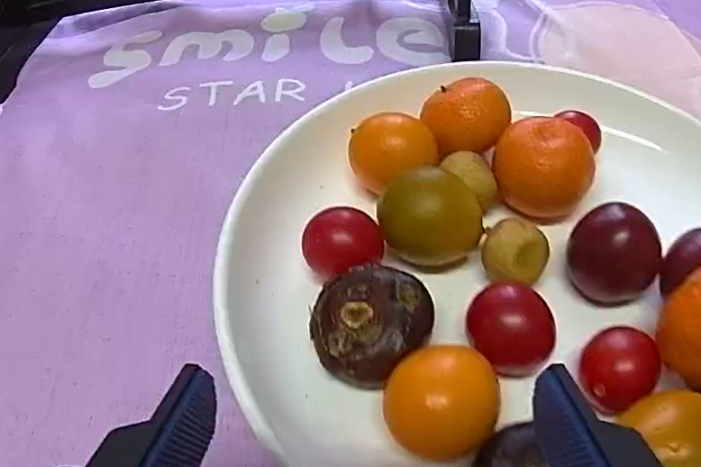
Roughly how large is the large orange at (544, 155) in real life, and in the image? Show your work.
Real span ≈ 4.4 cm
Edges: (544, 117), (544, 219)
Span in pixels = 219 - 117 = 102 px
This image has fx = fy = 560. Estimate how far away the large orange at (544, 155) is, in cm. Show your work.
Depth = focal length * real span / span in pixels = 560 * 4.4 / 102 = 24.2 cm
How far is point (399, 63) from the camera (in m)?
0.33
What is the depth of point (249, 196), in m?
0.21
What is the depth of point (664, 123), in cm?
25.9
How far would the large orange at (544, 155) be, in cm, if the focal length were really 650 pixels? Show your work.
Depth = focal length * real span / span in pixels = 650 * 4.4 / 102 = 28.0 cm
